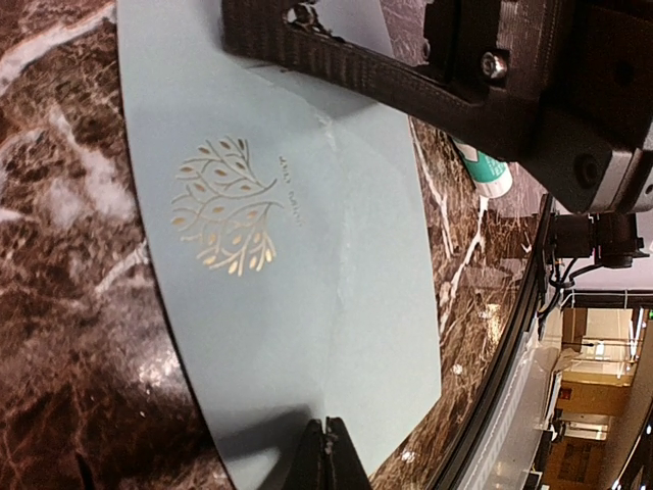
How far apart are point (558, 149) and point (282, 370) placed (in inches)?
3.48

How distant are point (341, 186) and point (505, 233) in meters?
0.20

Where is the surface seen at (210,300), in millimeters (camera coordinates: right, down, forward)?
(-24, 12, 75)

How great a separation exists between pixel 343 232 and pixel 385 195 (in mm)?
27

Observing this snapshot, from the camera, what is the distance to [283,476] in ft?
0.28

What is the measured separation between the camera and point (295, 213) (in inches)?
3.67

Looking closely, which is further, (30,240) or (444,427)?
(444,427)

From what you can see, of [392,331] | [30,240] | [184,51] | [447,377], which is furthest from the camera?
[447,377]

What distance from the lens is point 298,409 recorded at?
92 mm

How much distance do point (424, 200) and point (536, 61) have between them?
0.09 meters

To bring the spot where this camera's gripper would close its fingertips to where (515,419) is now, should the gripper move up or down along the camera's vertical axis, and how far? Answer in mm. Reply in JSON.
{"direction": "down", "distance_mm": 133}

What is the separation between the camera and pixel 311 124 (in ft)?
0.32

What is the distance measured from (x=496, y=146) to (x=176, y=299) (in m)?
0.08

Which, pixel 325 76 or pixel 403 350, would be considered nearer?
pixel 325 76

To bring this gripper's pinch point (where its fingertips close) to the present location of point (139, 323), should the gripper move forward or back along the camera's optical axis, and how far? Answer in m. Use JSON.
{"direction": "back", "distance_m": 0.030}

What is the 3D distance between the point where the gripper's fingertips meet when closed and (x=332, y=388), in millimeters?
14

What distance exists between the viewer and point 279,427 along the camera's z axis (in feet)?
0.28

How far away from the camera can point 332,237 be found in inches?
4.07

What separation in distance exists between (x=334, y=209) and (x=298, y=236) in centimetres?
1.7

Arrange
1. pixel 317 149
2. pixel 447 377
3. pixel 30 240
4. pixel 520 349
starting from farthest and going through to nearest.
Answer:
pixel 520 349 → pixel 447 377 → pixel 317 149 → pixel 30 240

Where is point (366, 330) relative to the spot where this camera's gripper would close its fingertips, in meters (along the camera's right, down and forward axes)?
(0.014, -0.026, 0.022)

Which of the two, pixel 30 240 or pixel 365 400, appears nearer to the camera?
pixel 30 240

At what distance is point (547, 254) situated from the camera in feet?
1.25

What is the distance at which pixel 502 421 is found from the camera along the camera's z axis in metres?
0.26

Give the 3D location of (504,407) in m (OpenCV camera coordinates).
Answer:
(0.165, 0.143, 0.257)

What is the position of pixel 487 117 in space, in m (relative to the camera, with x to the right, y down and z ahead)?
(0.041, -0.031, 0.073)

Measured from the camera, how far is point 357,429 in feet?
0.36
